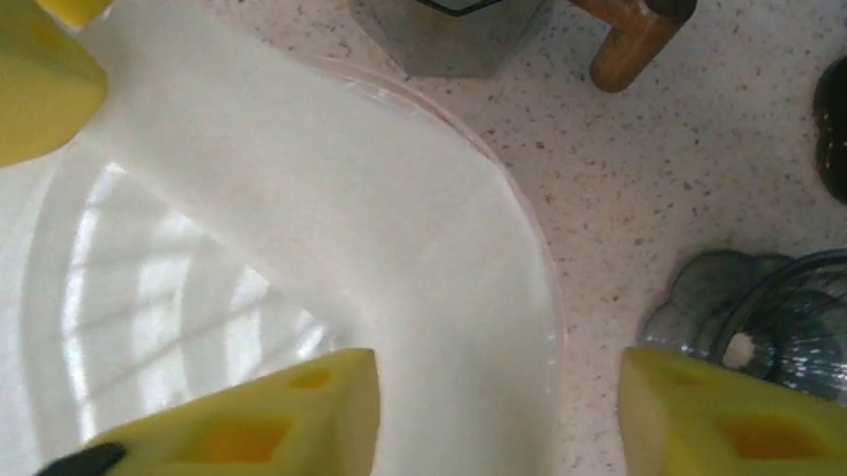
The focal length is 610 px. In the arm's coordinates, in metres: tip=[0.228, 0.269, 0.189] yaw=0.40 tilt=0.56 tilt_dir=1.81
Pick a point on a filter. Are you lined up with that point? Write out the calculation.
Filter: pixel (300, 177)
Where the gripper would land: (454, 267)
Offset right in the image ~ -0.033 m
Offset up in the image ~ 0.031 m
Image right, in the arm's axes = (cos(yaw), sin(yaw)) = (cos(0.40), sin(0.40)) = (0.921, 0.389)
Image up, in the arm's axes = (-sin(yaw), cos(yaw)) = (-0.389, 0.921)
Move = offset right * image right + offset up * image up = -0.033 * (0.921, 0.389) + 0.031 * (-0.389, 0.921) = (-0.042, 0.016) m
New position = tip + move = (0.228, 0.269) + (-0.042, 0.016) = (0.186, 0.285) m
Distance to move = sqrt((-0.042)**2 + 0.016**2) = 0.045 m
Lined up (within 0.02 m)? 0.045 >= 0.02, so no
